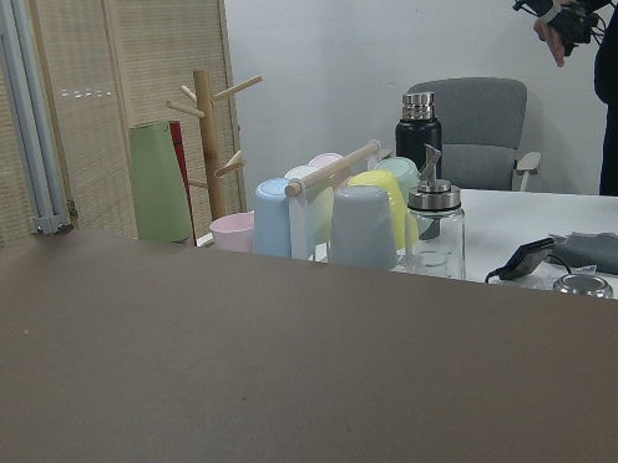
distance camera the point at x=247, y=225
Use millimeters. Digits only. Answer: 758
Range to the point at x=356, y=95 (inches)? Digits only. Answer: 97.8
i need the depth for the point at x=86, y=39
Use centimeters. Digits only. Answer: 140.1
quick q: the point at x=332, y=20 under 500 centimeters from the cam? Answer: yes
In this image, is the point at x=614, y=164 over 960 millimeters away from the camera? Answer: yes
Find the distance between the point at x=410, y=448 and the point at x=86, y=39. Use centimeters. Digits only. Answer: 137.4
